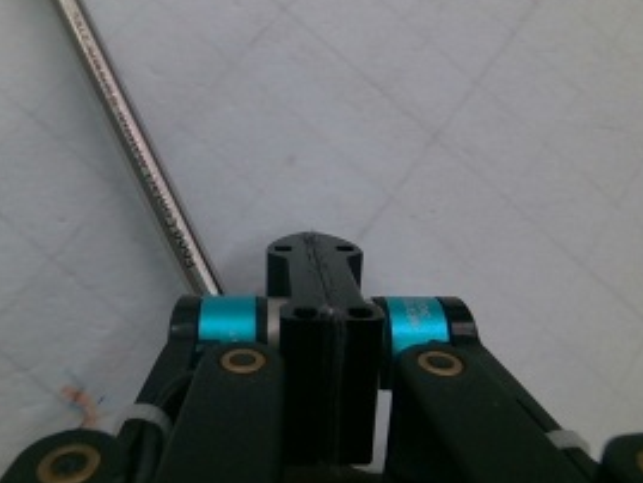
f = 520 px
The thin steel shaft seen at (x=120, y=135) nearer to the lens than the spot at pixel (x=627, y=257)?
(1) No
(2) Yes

(2) Yes

